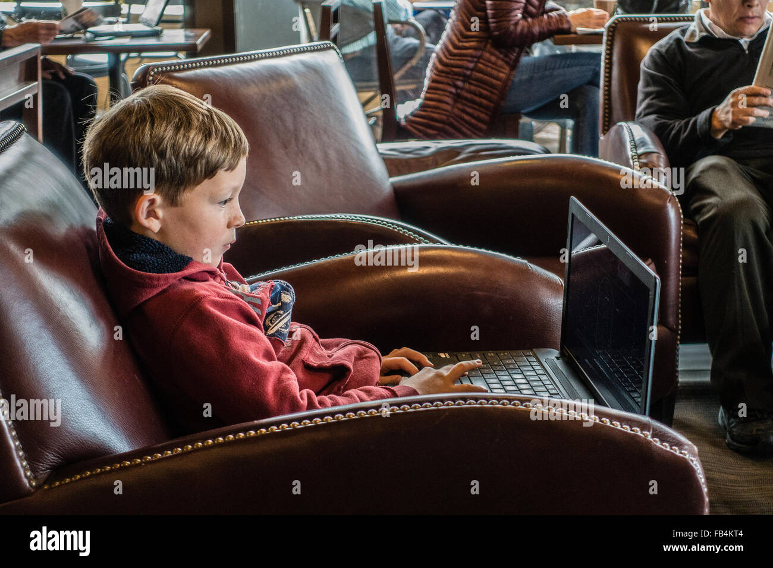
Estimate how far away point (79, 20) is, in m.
3.229
